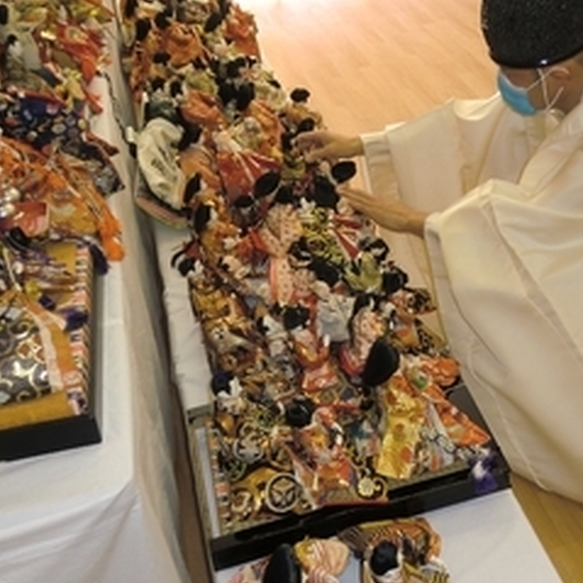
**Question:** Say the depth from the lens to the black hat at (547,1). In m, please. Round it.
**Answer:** Around 1.7 m.

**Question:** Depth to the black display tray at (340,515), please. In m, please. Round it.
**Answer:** Around 1.5 m.

